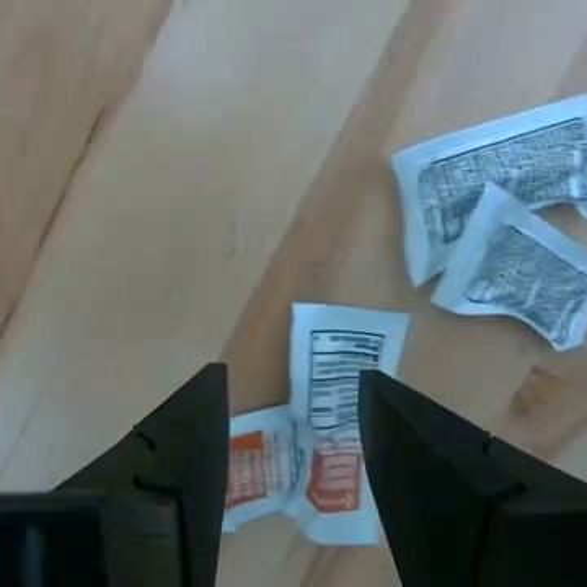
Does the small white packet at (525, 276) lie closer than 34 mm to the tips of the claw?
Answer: no
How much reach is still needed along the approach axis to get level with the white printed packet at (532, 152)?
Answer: 41 mm
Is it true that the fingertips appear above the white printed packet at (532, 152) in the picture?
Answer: no
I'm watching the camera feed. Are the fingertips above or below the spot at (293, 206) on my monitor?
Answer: below
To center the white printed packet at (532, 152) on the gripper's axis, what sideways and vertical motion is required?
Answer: 61 mm right and 45 mm up
